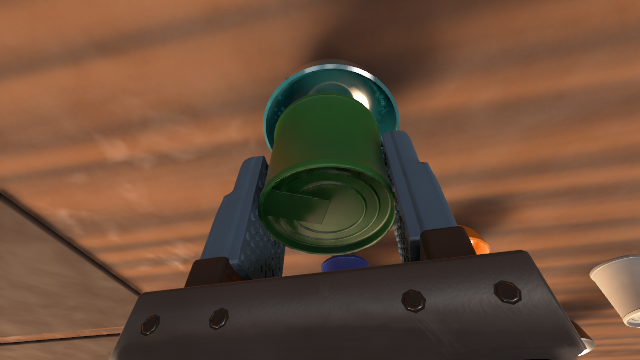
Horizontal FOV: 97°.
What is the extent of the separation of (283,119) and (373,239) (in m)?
0.065

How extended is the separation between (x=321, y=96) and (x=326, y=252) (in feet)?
0.221

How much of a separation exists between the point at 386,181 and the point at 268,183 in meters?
0.040

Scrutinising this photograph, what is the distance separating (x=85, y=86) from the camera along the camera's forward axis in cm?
16.9

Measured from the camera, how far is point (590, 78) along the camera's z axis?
0.163 metres

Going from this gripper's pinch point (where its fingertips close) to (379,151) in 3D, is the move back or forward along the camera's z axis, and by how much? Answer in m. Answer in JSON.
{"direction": "back", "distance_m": 0.020}

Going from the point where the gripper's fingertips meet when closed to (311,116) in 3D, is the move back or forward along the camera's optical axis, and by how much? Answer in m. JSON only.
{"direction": "back", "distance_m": 0.019}

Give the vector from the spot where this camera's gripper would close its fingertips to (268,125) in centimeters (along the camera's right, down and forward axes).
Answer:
(-3.1, -2.6, 1.4)

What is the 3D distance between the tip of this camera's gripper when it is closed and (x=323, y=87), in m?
0.059

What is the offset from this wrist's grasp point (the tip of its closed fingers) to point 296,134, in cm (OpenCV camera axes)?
(-1.3, -1.6, -2.4)

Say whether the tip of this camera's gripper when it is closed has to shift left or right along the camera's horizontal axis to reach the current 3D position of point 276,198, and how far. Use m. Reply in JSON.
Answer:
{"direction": "left", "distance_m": 0.020}

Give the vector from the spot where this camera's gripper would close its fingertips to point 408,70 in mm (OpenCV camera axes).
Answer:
(46, -60, 29)

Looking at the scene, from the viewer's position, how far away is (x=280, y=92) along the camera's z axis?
5.23 inches

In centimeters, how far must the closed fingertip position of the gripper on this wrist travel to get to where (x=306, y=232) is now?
2.9

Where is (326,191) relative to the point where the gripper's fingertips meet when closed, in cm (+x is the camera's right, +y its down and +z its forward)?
(-0.2, 0.6, -2.9)

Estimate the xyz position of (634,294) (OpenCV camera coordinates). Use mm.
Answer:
(291, 106, 264)

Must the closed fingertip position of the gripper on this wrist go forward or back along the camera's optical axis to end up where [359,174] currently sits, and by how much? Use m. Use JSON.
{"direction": "back", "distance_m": 0.035}

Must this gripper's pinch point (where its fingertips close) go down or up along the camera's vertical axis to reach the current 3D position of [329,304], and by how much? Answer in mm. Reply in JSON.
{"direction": "down", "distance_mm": 28}

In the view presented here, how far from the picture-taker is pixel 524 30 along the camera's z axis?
14.6 centimetres

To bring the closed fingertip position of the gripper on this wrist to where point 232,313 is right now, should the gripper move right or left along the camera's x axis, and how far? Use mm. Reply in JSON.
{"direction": "left", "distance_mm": 24}
